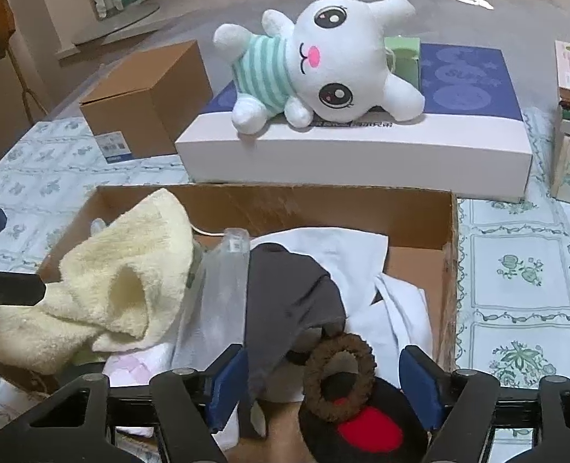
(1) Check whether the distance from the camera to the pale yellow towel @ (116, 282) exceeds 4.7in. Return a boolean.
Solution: true
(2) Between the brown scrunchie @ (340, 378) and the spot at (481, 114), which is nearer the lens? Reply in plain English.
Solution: Of the spot at (481, 114) and the brown scrunchie @ (340, 378), the shallower in depth is the brown scrunchie @ (340, 378).
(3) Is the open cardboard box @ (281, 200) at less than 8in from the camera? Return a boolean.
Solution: false
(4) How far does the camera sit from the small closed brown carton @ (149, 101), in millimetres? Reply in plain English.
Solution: Relative to the camera, the small closed brown carton @ (149, 101) sits at a depth of 467mm.
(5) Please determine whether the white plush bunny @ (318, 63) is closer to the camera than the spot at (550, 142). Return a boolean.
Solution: true
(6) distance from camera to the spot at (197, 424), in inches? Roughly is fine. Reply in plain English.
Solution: The camera sees the spot at (197, 424) at a depth of 3in.
